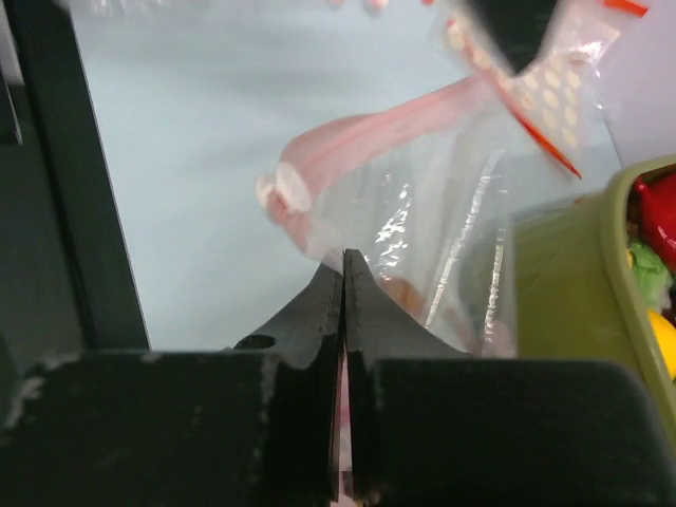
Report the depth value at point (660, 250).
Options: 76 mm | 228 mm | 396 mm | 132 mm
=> 396 mm
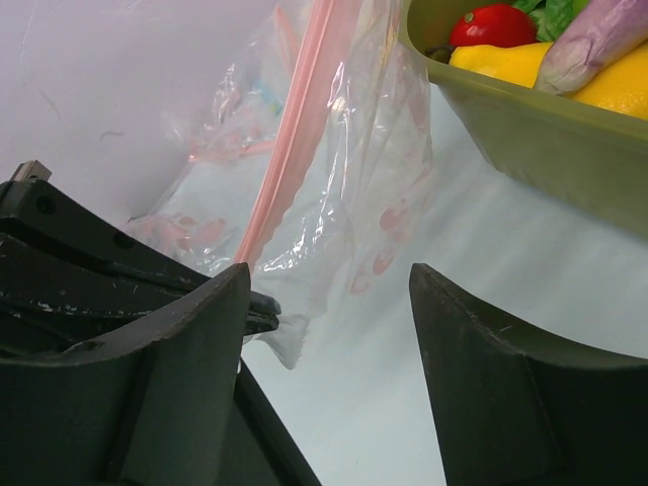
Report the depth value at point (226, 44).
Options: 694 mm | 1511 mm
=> 694 mm
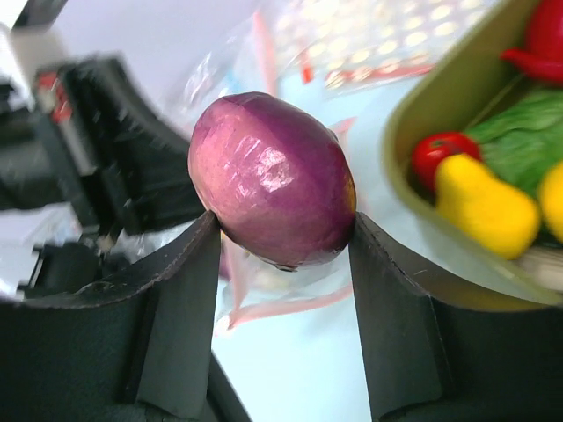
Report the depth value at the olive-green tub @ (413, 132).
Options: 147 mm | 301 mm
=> 301 mm
